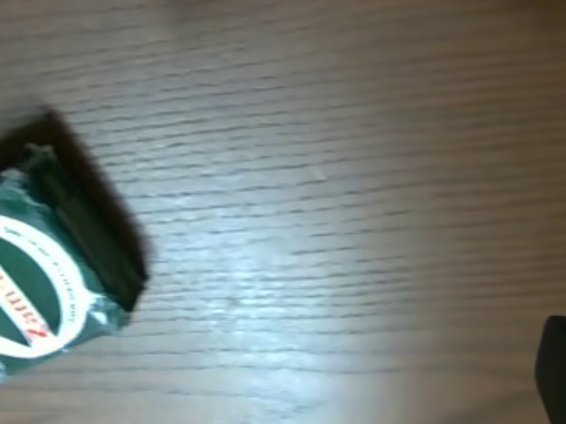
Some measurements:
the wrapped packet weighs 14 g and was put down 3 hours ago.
In this image, which is closer: the point at <550, 7> or the point at <453, 364>? Answer: The point at <550, 7>
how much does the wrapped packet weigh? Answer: the wrapped packet weighs 14 g.
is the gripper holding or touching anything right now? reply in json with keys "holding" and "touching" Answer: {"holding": null, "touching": null}
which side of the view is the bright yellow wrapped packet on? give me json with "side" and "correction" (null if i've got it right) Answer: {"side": "left", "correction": "the packet is dark green, not bright yellow"}
Depth comparison between the green packet at <10, 285> and the point at <192, 251>: which is farther? Answer: The point at <192, 251>
Give the depth of the point at <287, 52> relative to the camera. Give it in mm. Answer: 164 mm
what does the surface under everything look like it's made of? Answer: it looks like wood, or something with a wood-grain finish.
Please compute the straight-line distance between the green packet at <10, 285> and the point at <453, 364>. Give it in mm. Answer: 166 mm
